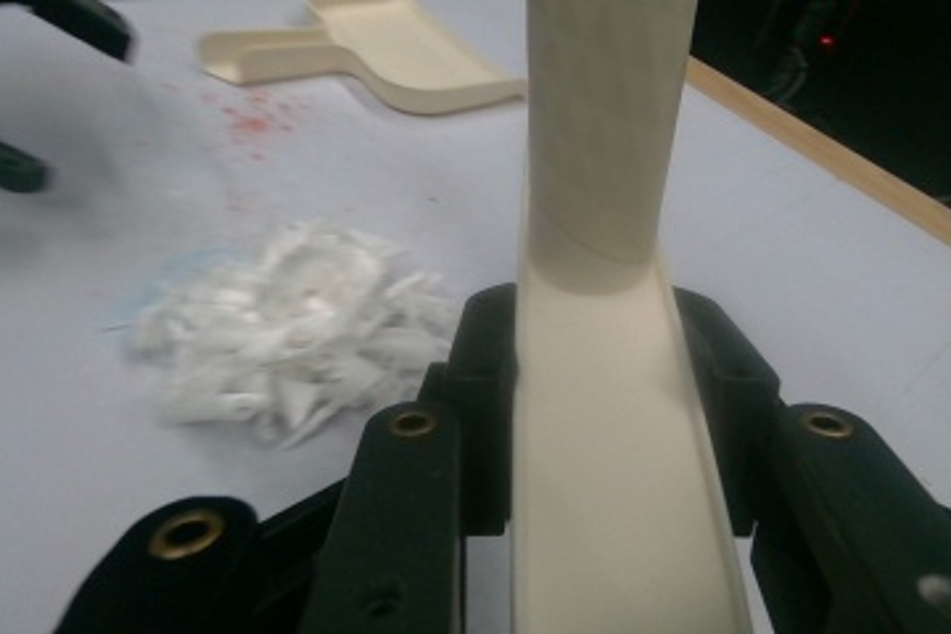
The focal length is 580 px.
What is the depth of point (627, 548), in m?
0.071
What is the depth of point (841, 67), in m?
1.650
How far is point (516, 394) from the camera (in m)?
0.085
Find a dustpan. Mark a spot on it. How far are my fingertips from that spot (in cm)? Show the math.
Where the fingertips would meet: at (586, 350), depth ~ 11.2 cm
Dustpan: at (379, 40), depth ~ 42.4 cm
Forward = object depth - fingertip depth = 42.4 - 11.2 = 31.2 cm
Right of the fingertips ~ -12.8 cm
Down from the fingertips ~ -21.1 cm
Straight-line distance = sqrt(forward**2 + right**2 + down**2) = sqrt(31.2**2 + (-12.8)**2 + (-21.1)**2) = 39.8 cm
